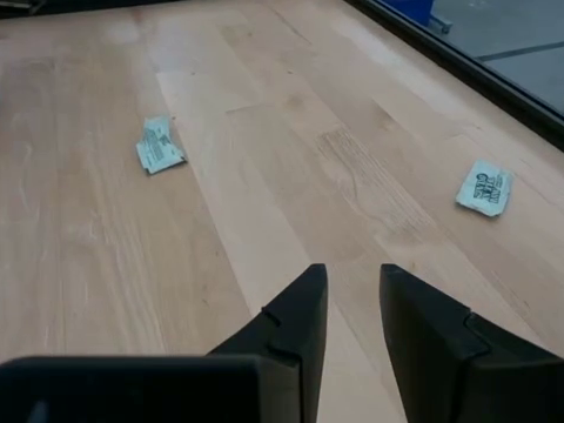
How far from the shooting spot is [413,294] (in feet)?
0.264

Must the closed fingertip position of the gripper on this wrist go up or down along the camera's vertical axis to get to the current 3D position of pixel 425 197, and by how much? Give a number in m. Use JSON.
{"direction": "up", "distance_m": 0.029}

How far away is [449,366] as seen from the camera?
0.060 metres

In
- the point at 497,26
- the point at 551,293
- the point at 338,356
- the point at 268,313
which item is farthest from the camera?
the point at 497,26

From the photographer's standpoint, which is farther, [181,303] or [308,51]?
[308,51]

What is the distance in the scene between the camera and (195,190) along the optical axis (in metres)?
0.285

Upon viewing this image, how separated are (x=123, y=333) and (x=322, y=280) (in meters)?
0.159

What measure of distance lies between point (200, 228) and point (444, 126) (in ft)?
0.782

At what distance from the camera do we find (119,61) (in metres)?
0.431

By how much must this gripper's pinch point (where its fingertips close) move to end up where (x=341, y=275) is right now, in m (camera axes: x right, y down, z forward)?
(0.017, 0.020, 0.123)

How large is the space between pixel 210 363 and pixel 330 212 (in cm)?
23.7

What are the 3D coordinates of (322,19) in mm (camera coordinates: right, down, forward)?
(56, -265, 519)

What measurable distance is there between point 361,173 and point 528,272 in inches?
5.33

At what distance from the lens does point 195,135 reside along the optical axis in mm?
333

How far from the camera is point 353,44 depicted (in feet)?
1.518

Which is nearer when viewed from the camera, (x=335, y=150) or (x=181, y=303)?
(x=181, y=303)

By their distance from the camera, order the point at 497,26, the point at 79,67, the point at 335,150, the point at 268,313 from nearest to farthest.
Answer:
the point at 268,313 → the point at 335,150 → the point at 79,67 → the point at 497,26

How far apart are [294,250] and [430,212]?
0.104 m

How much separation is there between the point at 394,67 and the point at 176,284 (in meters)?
0.340

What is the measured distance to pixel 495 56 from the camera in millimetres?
2257

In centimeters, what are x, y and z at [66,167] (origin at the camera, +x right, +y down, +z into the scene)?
(-16.6, -3.4, 30.6)

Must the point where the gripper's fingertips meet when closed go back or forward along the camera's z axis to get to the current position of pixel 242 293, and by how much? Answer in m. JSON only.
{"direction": "forward", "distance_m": 0.117}

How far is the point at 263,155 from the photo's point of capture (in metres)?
0.313

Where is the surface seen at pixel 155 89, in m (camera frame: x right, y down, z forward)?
(-0.124, -0.120, 0.386)

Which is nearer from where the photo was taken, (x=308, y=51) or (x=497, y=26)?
(x=308, y=51)

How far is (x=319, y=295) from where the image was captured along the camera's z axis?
0.082m

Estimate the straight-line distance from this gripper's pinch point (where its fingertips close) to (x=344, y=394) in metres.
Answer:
0.104
